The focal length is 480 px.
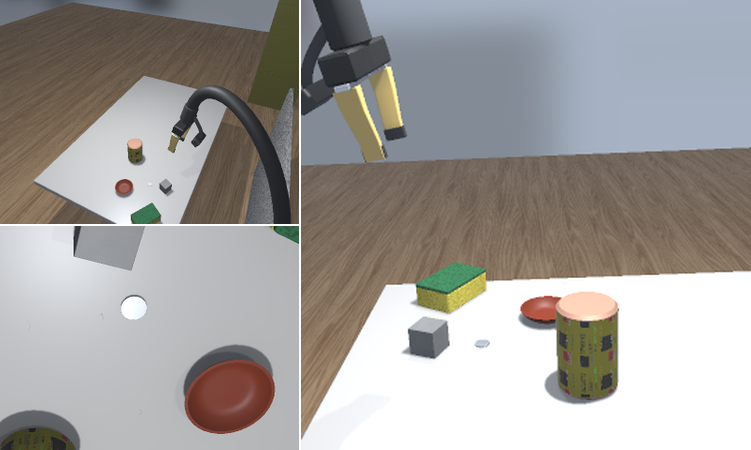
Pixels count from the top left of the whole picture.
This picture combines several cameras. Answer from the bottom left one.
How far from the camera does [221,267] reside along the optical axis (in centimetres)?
37.5

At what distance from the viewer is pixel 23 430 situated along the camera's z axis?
41.9 centimetres

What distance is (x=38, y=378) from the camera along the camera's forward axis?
40.2 centimetres

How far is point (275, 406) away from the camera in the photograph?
0.46 metres

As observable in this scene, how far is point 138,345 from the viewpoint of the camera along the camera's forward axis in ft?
1.31

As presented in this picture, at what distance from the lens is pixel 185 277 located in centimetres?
37.5

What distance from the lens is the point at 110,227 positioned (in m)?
0.31
